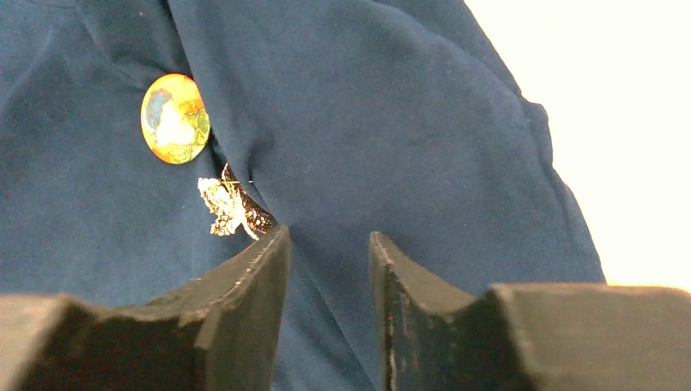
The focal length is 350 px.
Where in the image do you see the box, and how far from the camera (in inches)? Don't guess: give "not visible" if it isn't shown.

not visible

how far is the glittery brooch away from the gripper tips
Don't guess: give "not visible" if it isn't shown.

Distance is 1.7 in.

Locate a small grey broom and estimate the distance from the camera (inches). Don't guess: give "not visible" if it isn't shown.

not visible

